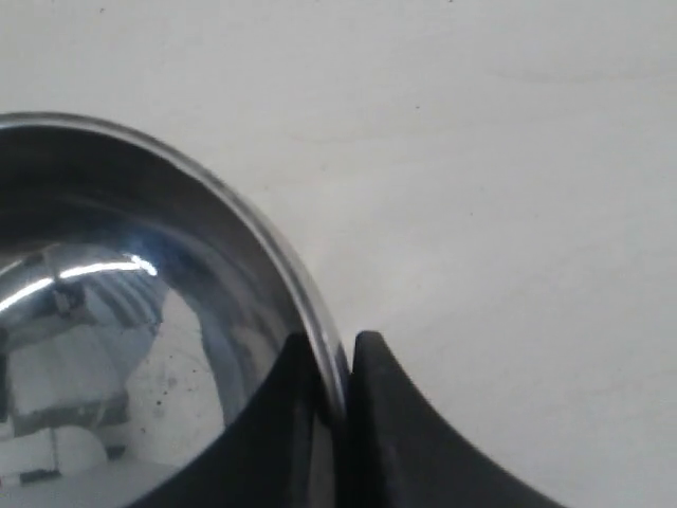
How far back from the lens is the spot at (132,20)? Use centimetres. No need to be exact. Close to 19 cm.
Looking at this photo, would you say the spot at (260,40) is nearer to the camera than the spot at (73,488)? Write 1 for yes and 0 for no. 0
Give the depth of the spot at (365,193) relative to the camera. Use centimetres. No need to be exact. Depth: 16 cm.
